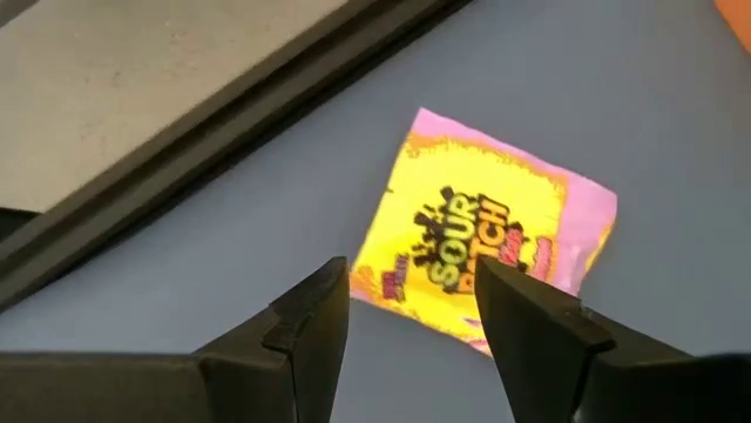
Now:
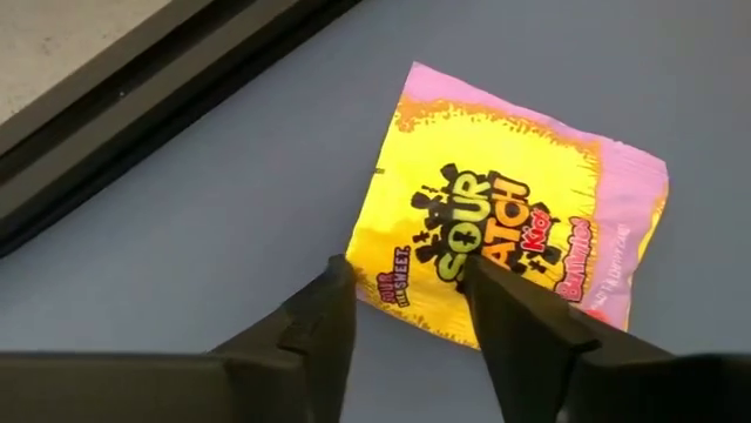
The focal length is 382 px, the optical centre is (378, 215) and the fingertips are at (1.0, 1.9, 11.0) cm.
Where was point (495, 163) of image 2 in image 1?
[483, 188]
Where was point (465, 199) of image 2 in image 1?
[457, 218]
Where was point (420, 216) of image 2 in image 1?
[419, 231]
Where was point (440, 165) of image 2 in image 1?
[440, 186]
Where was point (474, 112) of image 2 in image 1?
[468, 146]
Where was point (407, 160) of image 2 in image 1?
[413, 182]
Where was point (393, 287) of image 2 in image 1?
[394, 287]
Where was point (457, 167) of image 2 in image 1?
[452, 189]
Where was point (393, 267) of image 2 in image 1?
[395, 269]
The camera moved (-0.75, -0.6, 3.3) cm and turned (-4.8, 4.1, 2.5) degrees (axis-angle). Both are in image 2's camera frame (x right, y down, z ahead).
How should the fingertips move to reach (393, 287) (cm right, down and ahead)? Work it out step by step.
In image 1: (394, 287)
Lens distortion: small
Corrected for the turn = (394, 287) rotated by (4.8, -4.1, -2.5) degrees = (369, 254)
Parallax in y = 254 - 287 = -33 px
Pixels from centre = 254 - 215 = 39 px
Depth = (focal length * move down - pixels from centre * move ahead) / parallax = (382 * (-0.6) - 39 * 3.3) / (-33) = (-229.2 - 128.7) / (-33) = -357.9 / (-33) = 10.8 cm
Right of the camera = (x - centre x) * depth / focal length = (393 - 378) * 10.8 / 382 = 0.4 cm
Down from the camera = (y - centre y) * depth / focal length = (287 - 215) * 10.8 / 382 = 2.0 cm
Offset = (right, down, depth) - fingertips = (0.4, 2.0, 10.8) - (1.0, 1.9, 11.0) = (-0.6, 0.1, -0.2) cm
Between the fingers? yes
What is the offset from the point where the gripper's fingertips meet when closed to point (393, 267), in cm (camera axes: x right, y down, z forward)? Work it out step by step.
In image 1: (395, 269)
Lens distortion: small
Corrected for the turn = (395, 269) rotated by (4.8, -4.1, -2.5) degrees = (369, 236)
Parallax in y = 236 - 267 = -31 px
Pixels from centre = 236 - 215 = 21 px
Depth = (focal length * move down - pixels from centre * move ahead) / parallax = (382 * (-0.6) - 21 * 3.3) / (-31) = (-229.2 - 69.3) / (-31) = -298.5 / (-31) = 9.6 cm
Right of the camera = (x - centre x) * depth / focal length = (393 - 378) * 9.6 / 382 = 0.4 cm
Down from the camera = (y - centre y) * depth / focal length = (267 - 215) * 9.6 / 382 = 1.3 cm
Offset = (right, down, depth) - fingertips = (0.4, 1.3, 9.6) - (1.0, 1.9, 11.0) = (-0.6, -0.6, -1.4) cm
Between the fingers? maybe
